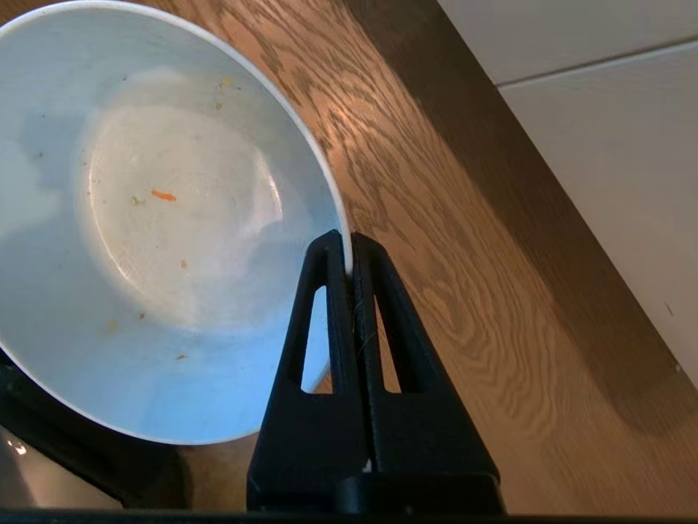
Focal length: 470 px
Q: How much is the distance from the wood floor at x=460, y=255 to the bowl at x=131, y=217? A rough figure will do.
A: 54 cm.
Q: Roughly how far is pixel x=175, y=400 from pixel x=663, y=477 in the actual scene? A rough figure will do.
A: 91 cm.
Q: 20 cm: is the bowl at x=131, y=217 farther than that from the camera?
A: No.
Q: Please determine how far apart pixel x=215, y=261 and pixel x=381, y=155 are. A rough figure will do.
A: 46 cm.
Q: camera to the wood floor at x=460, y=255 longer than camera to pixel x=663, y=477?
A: No.
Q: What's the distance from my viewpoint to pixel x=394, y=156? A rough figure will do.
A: 60 cm.
